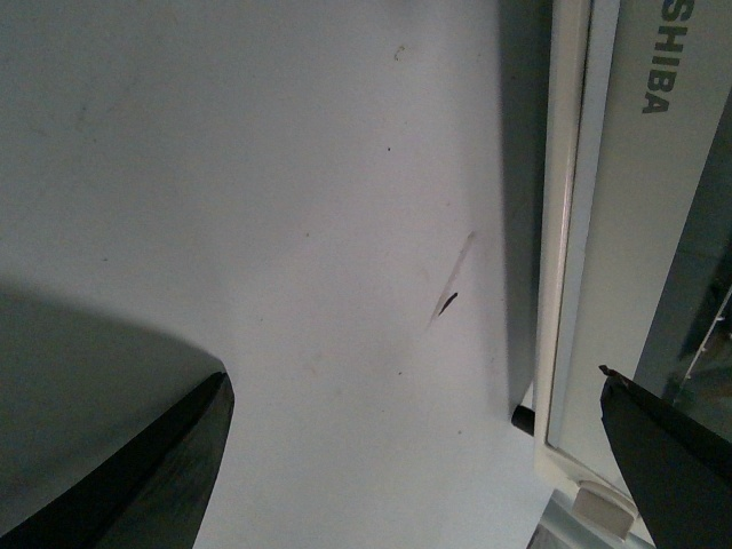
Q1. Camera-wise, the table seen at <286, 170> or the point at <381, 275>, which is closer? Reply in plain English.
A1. the table seen at <286, 170>

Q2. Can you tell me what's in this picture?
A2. It shows a light surface with small dark specks and a smudge, part of a white appliance with a dark glass panel at the right, and two gripper fingers at the bottom.

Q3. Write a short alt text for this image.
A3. A pale Toshiba appliance on a marked, light-coloured surface, seen between two dark gripper fingers.

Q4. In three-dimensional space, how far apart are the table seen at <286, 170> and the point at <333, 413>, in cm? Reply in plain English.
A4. About 7.6 cm.

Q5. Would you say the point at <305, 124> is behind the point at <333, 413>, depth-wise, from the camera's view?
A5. no

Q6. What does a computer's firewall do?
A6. Filters network traffic to block unwanted connections.

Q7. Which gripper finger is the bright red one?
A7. Neither; both are black.

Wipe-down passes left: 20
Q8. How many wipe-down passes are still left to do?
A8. There are 20 wipe-down passes left.

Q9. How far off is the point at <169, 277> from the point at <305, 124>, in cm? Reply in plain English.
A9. Somewhere around 4.1 cm.

